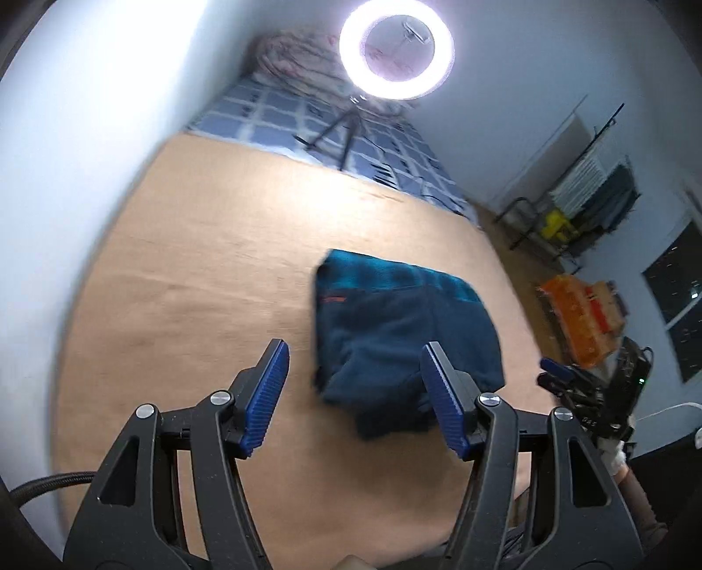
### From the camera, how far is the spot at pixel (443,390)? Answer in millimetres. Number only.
86

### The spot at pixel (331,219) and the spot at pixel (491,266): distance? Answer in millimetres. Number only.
540

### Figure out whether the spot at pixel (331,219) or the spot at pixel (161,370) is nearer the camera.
spot at pixel (161,370)

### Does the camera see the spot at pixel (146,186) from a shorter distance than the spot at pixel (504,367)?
yes

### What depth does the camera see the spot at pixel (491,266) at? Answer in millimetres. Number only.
759

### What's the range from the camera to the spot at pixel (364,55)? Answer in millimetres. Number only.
421

